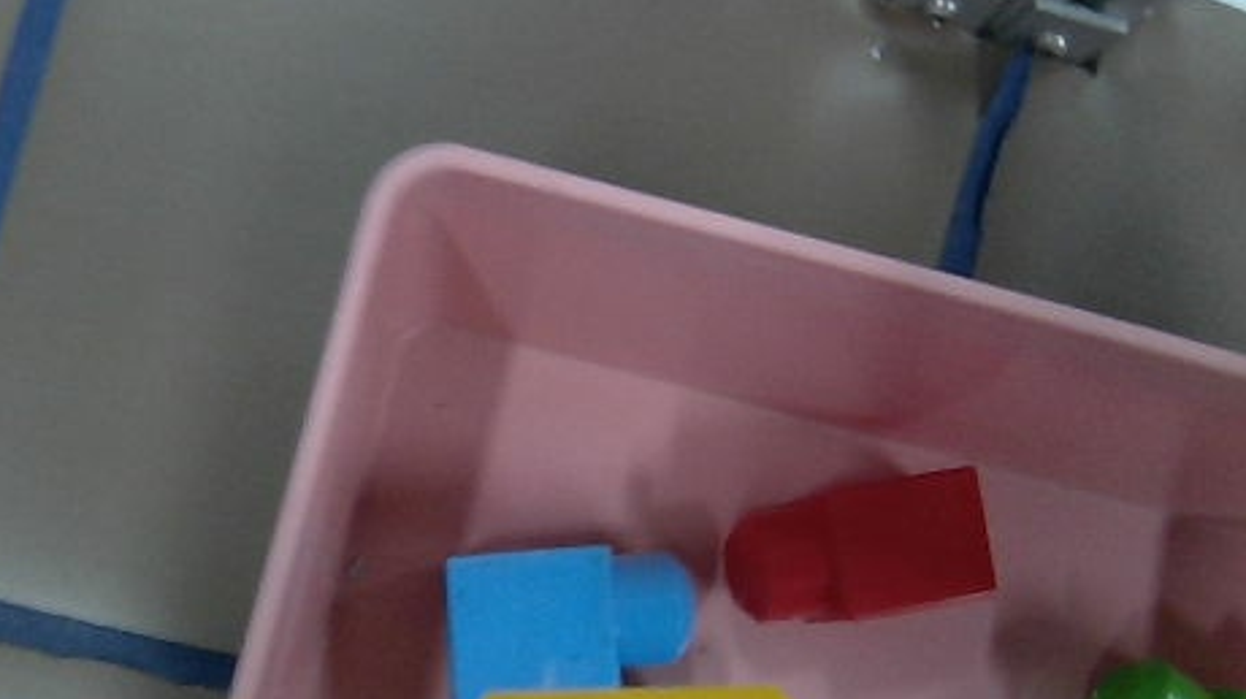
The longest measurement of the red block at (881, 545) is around 6cm.
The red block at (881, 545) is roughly 3cm across.
